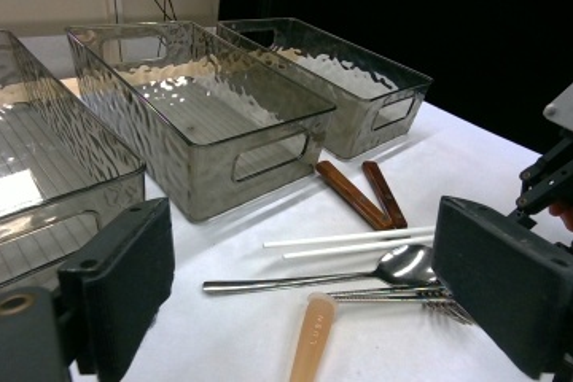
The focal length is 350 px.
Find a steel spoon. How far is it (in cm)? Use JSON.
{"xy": [405, 265], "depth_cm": 26.5}
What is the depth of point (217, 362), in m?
0.201
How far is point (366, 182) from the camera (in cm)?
36.9
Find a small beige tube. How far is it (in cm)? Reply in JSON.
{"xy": [320, 314], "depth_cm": 22.0}
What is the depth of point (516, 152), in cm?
49.1
